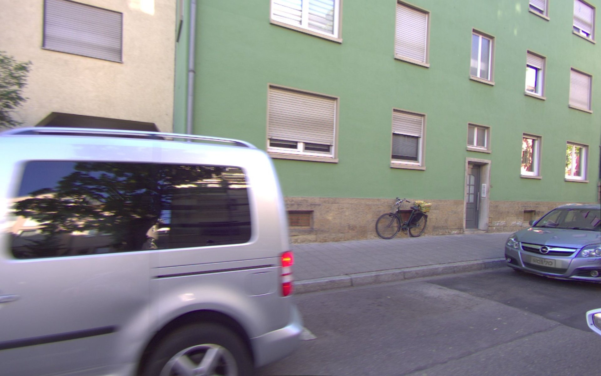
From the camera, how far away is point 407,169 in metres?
9.12

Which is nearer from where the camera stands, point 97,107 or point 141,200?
point 141,200

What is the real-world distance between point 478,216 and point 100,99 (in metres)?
12.3

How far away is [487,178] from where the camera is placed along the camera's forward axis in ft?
35.4

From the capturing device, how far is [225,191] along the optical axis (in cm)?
213

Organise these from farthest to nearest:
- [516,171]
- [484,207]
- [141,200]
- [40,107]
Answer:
[516,171] > [484,207] > [40,107] > [141,200]

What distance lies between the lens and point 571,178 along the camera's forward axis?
13.5 metres

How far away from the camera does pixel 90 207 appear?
2.22 meters

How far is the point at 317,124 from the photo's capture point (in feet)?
25.7

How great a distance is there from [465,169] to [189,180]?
1071 cm

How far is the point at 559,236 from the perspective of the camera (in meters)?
5.55

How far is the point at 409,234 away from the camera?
918 cm

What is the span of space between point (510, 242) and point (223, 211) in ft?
21.1

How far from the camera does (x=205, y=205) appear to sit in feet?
6.60

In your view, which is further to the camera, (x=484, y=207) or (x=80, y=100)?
(x=484, y=207)

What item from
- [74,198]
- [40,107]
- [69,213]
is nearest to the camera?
[69,213]

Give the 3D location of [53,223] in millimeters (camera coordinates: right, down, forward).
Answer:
(-1524, 196, 1881)

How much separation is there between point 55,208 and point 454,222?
1054 centimetres

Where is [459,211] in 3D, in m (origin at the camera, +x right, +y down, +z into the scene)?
(5.19, 0.69, 10.21)

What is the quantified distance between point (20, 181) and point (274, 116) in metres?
5.89

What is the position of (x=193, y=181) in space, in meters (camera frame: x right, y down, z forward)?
(-0.75, -0.06, 2.13)

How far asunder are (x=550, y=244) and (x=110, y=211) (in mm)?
6739
